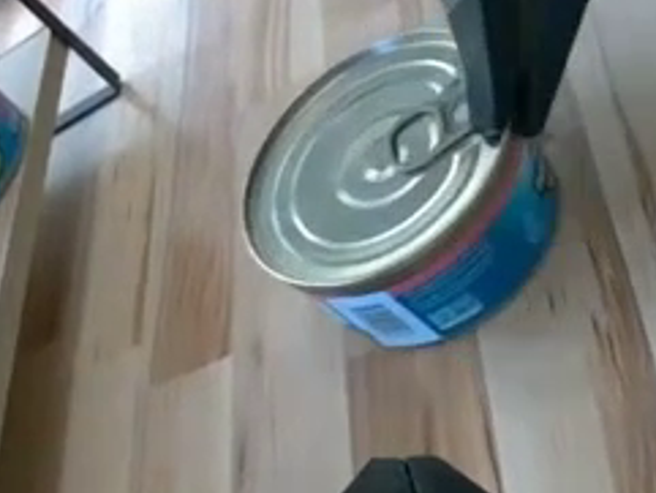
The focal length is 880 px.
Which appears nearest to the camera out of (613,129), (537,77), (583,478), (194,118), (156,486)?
(583,478)

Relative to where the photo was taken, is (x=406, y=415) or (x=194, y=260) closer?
(x=406, y=415)

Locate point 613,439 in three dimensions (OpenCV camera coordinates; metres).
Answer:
(0.070, 0.047, 0.210)

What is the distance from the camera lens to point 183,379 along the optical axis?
1.011 feet

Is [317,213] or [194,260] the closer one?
[317,213]

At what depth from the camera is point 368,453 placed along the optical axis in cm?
24.8

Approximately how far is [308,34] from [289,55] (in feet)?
0.040

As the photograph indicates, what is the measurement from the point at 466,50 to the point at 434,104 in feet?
0.059

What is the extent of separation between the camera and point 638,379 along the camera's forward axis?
8.48 inches

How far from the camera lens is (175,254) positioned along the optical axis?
0.350 meters

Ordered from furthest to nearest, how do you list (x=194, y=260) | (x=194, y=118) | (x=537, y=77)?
1. (x=194, y=118)
2. (x=194, y=260)
3. (x=537, y=77)

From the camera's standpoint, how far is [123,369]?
330 millimetres

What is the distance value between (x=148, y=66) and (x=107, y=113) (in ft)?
0.099

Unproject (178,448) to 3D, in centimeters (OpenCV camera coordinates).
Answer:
(-5.0, 6.8, 29.1)

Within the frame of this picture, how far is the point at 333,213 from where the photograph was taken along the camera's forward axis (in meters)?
0.247

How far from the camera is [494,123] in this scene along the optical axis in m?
0.233

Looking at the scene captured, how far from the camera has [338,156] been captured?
257 millimetres

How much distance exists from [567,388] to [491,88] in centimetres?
7.9

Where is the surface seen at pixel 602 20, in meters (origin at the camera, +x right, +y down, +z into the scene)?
(0.088, -0.071, 0.289)

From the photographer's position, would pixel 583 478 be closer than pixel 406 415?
Yes

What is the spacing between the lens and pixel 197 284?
13.10 inches

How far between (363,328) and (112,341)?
0.422 feet
